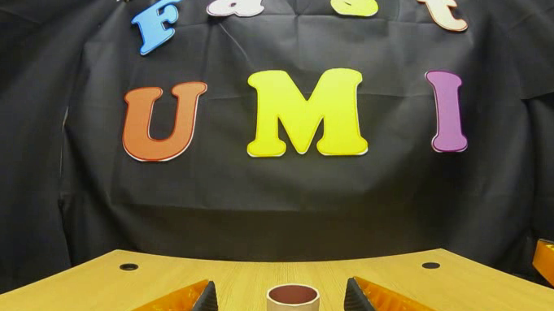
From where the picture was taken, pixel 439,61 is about 28.5 inches away.
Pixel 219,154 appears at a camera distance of 28.5 inches.
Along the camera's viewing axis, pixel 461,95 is 27.2 inches out.
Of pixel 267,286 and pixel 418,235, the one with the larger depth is pixel 418,235.
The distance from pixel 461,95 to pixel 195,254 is 40.3 inches.
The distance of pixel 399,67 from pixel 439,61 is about 6.8 inches.
